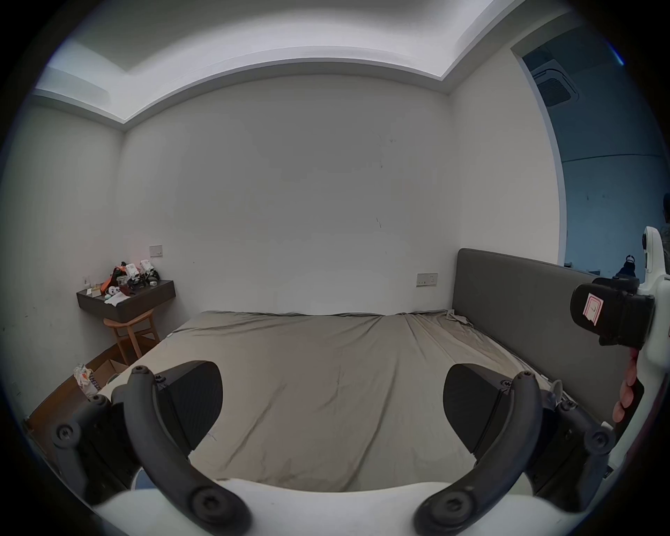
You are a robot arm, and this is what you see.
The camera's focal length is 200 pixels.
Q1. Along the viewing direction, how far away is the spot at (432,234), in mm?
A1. About 1316 mm.

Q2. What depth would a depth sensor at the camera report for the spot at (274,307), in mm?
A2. It's roughly 1357 mm from the lens.

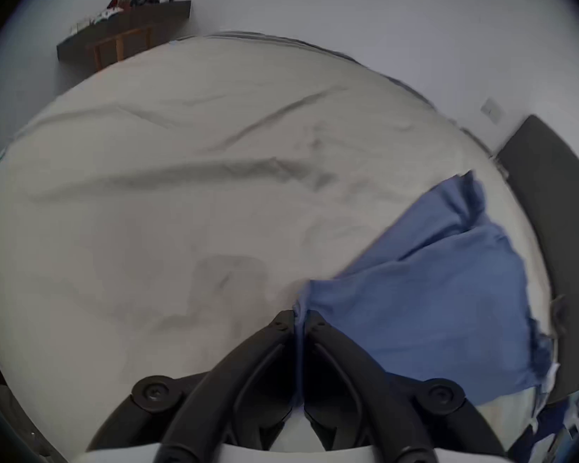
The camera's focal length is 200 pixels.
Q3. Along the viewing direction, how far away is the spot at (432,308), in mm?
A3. About 161 mm.

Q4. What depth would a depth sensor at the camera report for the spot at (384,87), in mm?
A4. It's roughly 671 mm from the lens.

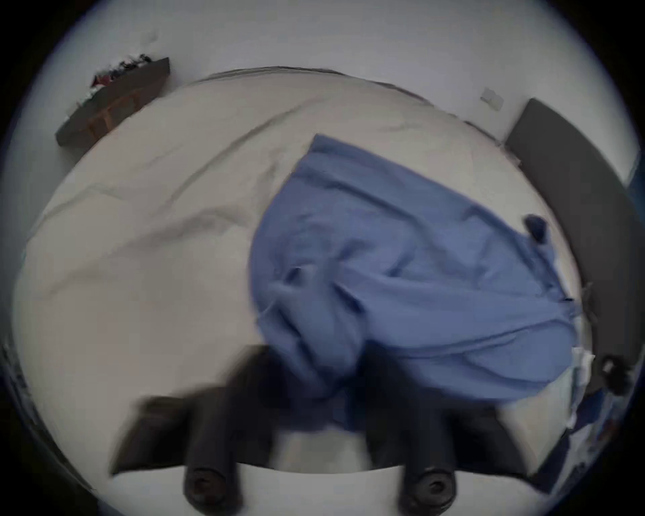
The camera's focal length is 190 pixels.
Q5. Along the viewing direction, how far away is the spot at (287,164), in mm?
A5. About 204 mm.

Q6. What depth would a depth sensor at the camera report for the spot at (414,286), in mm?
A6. It's roughly 155 mm from the lens.

